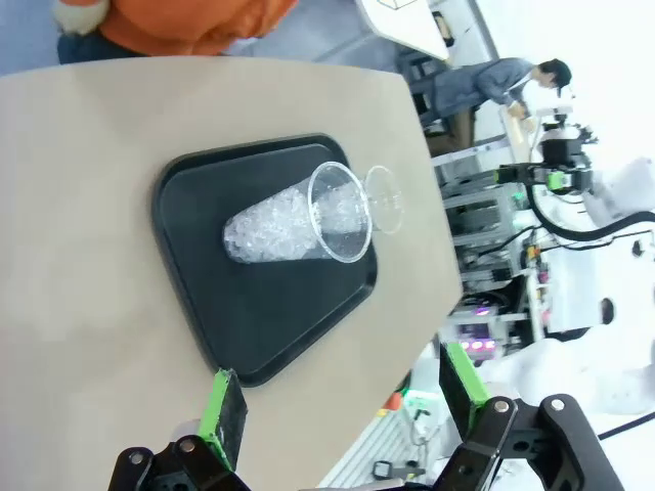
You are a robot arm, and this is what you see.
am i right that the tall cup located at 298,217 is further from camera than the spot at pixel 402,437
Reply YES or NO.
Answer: NO
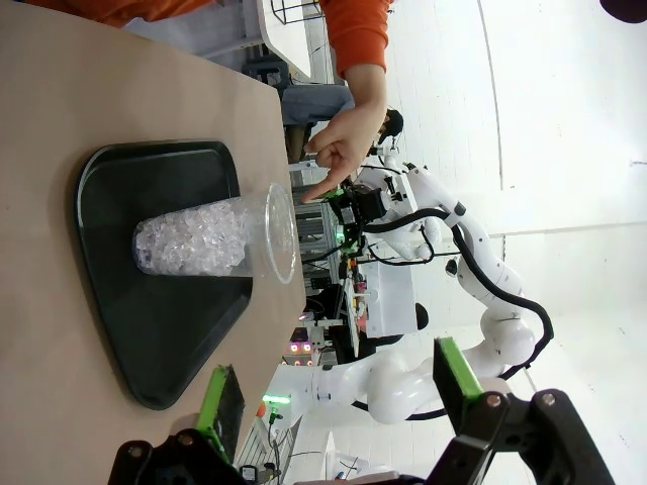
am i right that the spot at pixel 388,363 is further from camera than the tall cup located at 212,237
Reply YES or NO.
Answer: YES
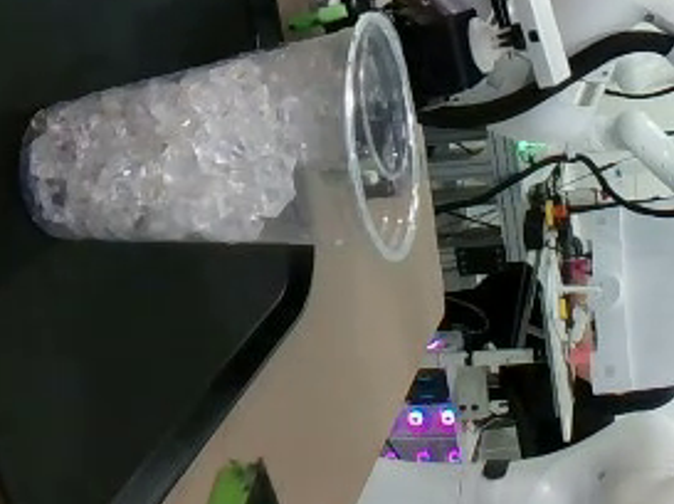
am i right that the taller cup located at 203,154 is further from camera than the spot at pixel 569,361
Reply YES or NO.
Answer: NO
